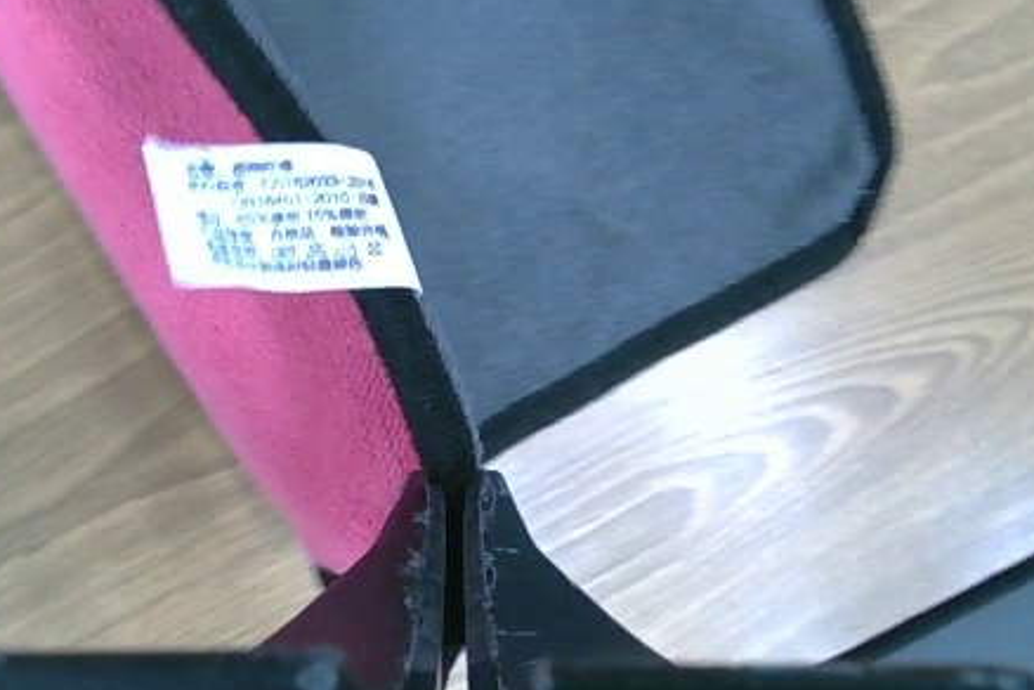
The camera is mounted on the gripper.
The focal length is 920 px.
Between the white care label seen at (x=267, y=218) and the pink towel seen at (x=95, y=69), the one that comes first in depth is the white care label.
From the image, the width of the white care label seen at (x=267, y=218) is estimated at 22 mm.
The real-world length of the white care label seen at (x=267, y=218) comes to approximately 38 mm.
